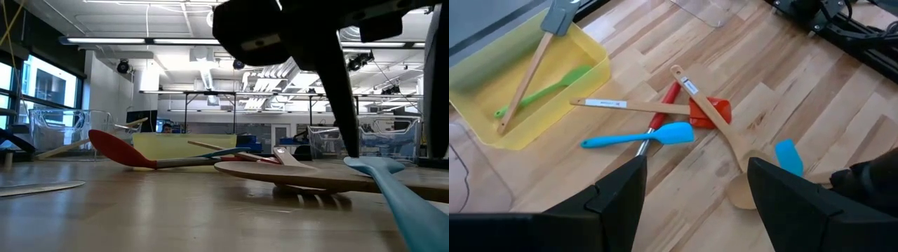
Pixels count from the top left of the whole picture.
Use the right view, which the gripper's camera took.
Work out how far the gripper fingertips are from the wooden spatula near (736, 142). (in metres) 0.327 metres.
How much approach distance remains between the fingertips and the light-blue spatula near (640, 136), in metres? 0.281 metres.
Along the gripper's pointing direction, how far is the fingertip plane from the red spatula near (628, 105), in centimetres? 30.5 centimetres.
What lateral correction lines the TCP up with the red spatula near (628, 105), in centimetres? Left: 9.5 centimetres.
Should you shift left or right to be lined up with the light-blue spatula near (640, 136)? Left.
